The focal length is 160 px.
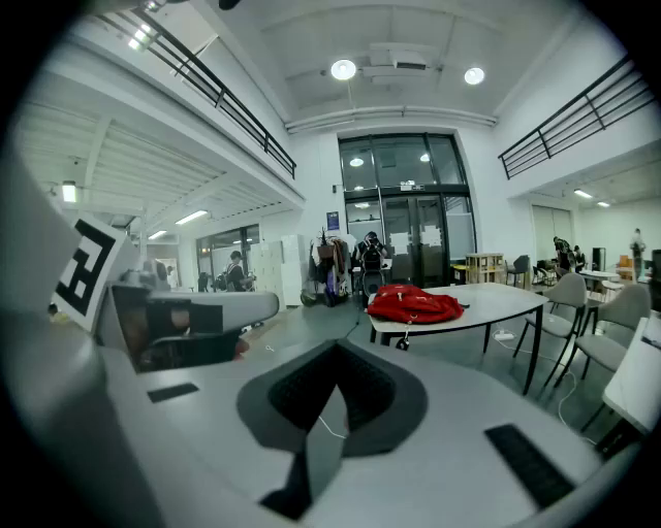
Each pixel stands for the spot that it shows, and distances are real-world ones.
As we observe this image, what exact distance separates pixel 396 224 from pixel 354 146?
100.54 inches

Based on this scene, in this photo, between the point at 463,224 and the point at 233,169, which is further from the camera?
the point at 463,224

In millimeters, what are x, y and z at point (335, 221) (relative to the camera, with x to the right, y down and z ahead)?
(-38, -1030, 3701)

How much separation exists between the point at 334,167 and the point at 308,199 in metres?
1.078

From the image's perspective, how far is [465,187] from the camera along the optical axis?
3.314 meters

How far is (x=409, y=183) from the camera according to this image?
3.609 m

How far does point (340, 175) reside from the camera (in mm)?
3657

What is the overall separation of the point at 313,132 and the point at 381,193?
264.2 cm

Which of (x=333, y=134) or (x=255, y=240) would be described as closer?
(x=333, y=134)

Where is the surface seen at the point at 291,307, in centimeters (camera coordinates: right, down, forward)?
(-106.2, 104.7, 353.9)

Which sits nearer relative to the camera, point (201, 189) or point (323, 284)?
point (201, 189)

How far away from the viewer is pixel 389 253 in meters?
3.838

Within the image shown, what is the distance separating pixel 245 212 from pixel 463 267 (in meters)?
6.129

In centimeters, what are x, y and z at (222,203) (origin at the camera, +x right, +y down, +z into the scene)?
(-275.4, -145.1, 314.4)

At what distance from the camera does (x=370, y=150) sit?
3.796m

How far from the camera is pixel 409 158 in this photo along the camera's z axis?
143.79 inches

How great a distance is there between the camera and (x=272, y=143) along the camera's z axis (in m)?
2.789

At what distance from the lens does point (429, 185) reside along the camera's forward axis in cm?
349.6

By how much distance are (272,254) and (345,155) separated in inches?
133.79

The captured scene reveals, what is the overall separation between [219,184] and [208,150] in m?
0.992

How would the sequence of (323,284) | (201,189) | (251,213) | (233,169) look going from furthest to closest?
(251,213)
(323,284)
(201,189)
(233,169)

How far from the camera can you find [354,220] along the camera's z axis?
3963 mm

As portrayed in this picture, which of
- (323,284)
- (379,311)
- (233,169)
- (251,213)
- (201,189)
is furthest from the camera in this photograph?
(251,213)
